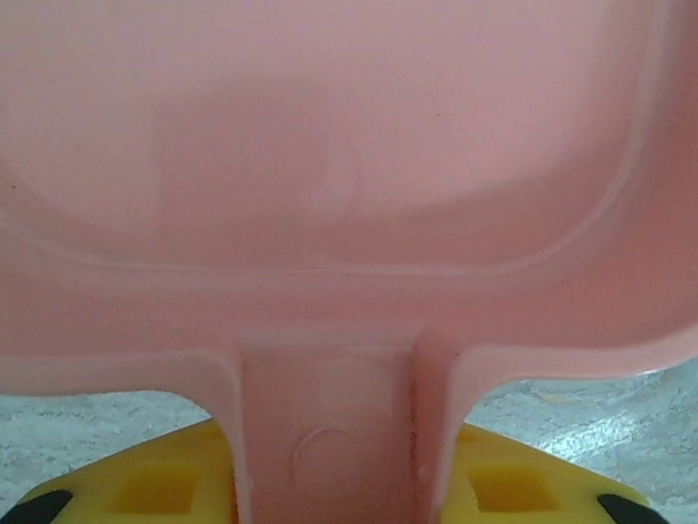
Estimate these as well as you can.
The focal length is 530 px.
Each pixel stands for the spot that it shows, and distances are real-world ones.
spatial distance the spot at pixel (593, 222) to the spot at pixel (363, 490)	6.2cm
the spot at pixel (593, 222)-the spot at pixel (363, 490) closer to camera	The spot at pixel (363, 490)
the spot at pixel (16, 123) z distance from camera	8.2cm
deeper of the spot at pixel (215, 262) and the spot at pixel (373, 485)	The spot at pixel (215, 262)
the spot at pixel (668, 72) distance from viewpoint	9.2cm
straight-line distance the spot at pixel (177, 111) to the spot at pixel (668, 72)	8.4cm
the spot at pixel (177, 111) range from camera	8.5cm
